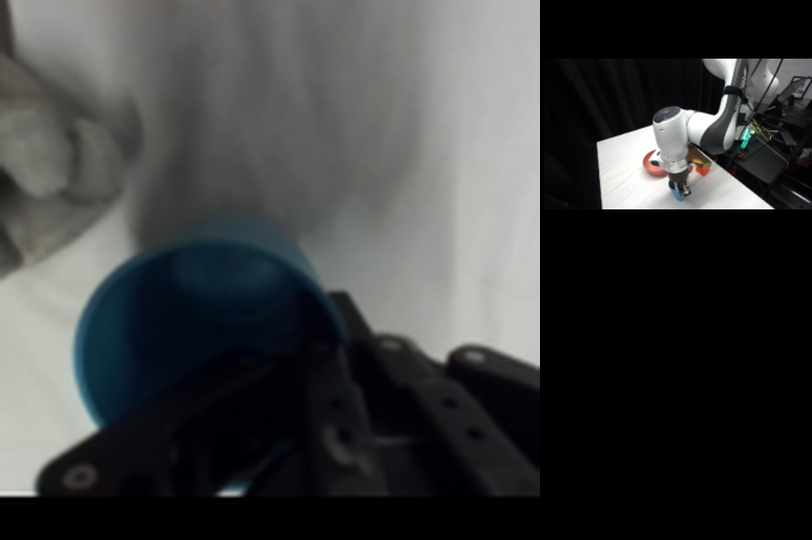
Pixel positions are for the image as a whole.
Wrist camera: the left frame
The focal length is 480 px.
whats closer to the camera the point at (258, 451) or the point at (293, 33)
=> point at (258, 451)
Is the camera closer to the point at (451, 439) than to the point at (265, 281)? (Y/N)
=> Y
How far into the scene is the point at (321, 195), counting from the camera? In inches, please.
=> 8.3
